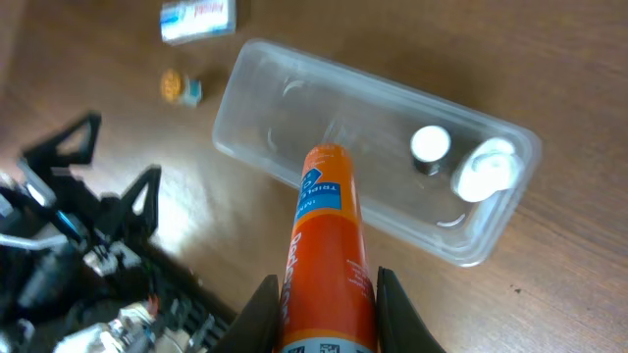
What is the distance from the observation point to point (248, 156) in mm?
481

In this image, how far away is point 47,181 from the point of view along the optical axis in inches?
12.55

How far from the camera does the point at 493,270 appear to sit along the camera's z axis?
0.366 metres

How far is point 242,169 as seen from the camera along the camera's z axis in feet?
1.586

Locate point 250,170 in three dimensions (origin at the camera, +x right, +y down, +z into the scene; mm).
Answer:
(-91, -8, 479)

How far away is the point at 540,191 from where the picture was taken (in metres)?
0.350

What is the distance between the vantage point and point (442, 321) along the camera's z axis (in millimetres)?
385

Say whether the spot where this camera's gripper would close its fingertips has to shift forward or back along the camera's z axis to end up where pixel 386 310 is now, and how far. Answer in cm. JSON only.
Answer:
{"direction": "back", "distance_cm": 2.6}

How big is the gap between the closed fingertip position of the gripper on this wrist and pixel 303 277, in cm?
1.7

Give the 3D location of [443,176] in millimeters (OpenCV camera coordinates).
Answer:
(160, 1, 385)

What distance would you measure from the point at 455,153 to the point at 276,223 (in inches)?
10.13

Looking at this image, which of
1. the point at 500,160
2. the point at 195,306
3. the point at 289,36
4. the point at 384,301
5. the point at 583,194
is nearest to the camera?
the point at 384,301

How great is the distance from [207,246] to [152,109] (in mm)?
256

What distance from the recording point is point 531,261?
13.87 inches

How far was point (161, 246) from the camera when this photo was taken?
540mm

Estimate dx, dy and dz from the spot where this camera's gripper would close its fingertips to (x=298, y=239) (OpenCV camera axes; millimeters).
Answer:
(-4, -15, 1)

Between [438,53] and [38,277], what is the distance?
50.1 centimetres

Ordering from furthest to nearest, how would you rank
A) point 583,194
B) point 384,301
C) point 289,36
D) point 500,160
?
point 289,36
point 583,194
point 500,160
point 384,301

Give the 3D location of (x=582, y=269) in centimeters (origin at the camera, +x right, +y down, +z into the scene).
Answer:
(28.9, 10.0, 33.6)

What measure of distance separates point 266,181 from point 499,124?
31.0 cm

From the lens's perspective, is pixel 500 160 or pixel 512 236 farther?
pixel 512 236

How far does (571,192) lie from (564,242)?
0.179 ft

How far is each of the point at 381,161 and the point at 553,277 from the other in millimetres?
228

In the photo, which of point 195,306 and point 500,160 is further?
point 195,306

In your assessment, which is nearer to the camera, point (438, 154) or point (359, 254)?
point (359, 254)

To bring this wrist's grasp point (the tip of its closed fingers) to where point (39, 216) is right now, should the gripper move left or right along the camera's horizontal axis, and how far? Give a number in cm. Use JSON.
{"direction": "left", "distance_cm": 24.5}

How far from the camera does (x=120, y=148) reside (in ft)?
1.880
